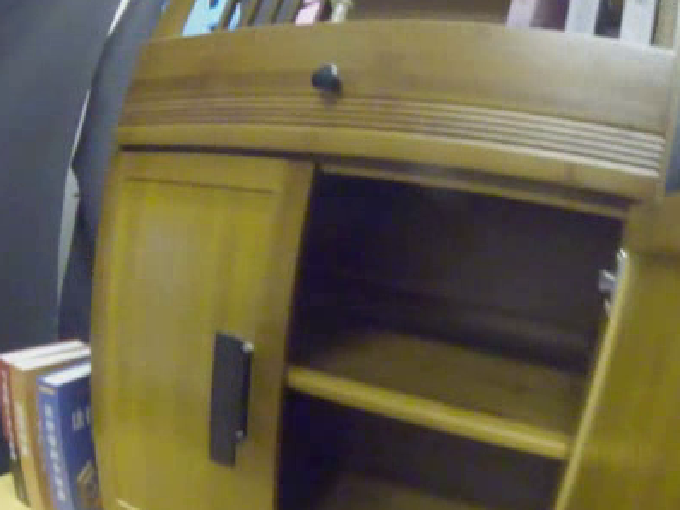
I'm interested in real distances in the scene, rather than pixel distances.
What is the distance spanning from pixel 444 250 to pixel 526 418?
1.220 feet

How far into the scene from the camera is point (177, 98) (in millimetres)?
553

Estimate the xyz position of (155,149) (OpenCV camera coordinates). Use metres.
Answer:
(-0.206, -0.136, 0.567)

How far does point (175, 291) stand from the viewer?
1.847 ft

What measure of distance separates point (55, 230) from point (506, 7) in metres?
1.01

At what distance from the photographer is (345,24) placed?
19.05 inches

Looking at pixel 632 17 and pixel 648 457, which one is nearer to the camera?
pixel 648 457

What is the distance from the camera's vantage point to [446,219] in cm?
77.0

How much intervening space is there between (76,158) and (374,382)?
967 millimetres

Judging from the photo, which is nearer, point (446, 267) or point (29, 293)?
point (446, 267)

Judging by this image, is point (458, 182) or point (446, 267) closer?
point (458, 182)

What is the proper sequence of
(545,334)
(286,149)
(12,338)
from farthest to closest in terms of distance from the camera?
(12,338), (545,334), (286,149)

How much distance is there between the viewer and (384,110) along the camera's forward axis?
458 mm

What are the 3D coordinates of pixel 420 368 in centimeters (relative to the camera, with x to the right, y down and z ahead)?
(8.5, 13.8, 56.6)

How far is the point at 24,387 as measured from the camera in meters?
0.68

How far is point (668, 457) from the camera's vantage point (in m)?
0.19

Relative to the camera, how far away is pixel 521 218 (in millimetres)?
721

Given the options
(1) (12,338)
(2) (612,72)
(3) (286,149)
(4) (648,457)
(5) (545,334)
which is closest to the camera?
(4) (648,457)

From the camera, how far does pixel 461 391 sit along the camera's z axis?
50.5 cm

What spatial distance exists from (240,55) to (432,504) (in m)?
0.72

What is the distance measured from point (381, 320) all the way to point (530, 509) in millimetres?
401

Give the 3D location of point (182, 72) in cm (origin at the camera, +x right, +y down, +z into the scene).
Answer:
(-18.1, -22.9, 55.1)
